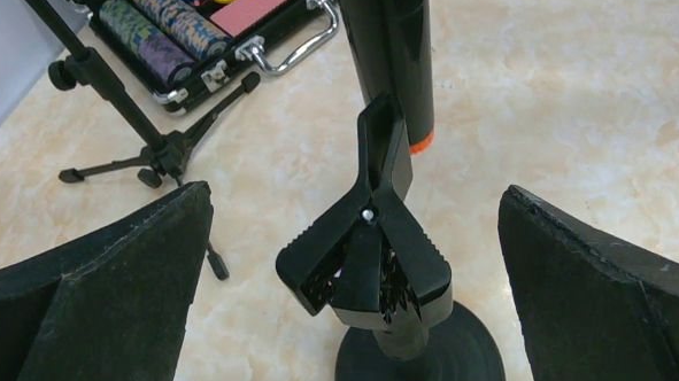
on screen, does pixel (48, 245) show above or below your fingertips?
Below.
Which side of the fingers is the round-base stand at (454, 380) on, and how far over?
2.6 inches right.
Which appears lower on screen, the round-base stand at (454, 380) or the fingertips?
The round-base stand at (454, 380).
